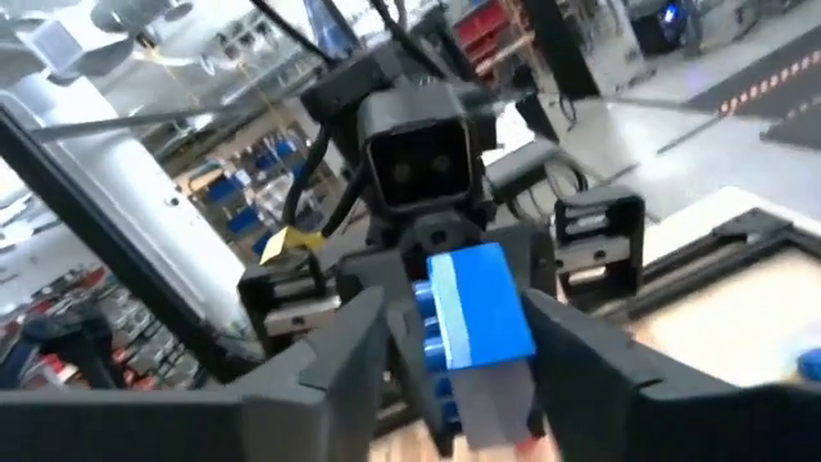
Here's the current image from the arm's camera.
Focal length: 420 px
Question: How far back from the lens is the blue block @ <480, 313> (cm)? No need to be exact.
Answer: 10

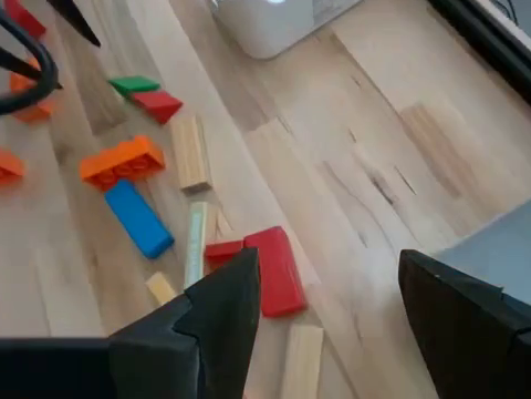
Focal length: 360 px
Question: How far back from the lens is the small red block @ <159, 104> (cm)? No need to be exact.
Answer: 35

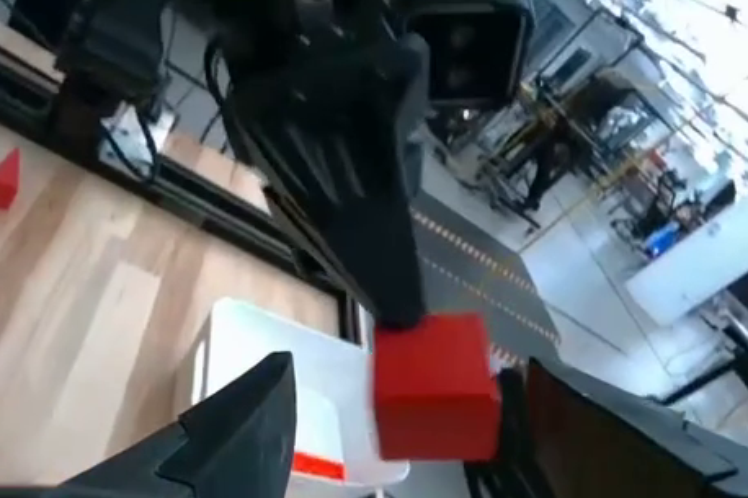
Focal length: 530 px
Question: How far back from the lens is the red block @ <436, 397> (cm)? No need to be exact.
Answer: 13

